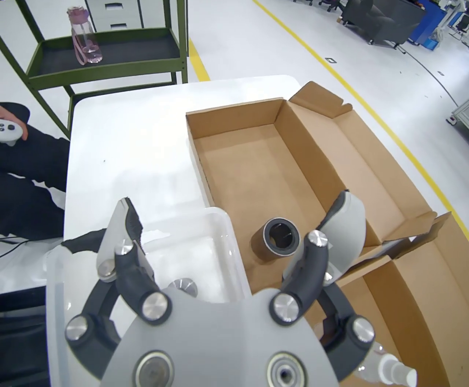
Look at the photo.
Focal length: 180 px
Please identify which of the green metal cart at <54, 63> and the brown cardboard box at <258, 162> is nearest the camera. the brown cardboard box
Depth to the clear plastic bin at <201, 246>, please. 27.9 centimetres
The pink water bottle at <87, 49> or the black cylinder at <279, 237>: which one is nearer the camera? the black cylinder
